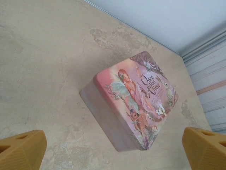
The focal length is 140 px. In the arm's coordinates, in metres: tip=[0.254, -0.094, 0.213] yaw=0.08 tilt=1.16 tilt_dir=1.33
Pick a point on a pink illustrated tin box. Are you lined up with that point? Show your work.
Pink illustrated tin box: pixel (134, 102)
Spot straight below the gripper: (42, 158)
Error right in the image ≈ 0.136 m
Error up in the image ≈ 0.108 m
Image right, in the arm's axes = (cos(yaw), sin(yaw)) = (cos(0.08), sin(0.08)) = (0.997, 0.080)
Image up, in the arm's axes = (-sin(yaw), cos(yaw)) = (-0.080, 0.997)
Move = error right × image right + error up × image up = 0.136 × (0.997, 0.080) + 0.108 × (-0.080, 0.997) = (0.127, 0.119) m
Goal = tip + move = (0.254, -0.094) + (0.127, 0.119) = (0.381, 0.025) m
Length of the move = √(0.127² + 0.119²) = 0.174 m
Lined up (within 0.02 m)? 0.174 ≥ 0.02, so no
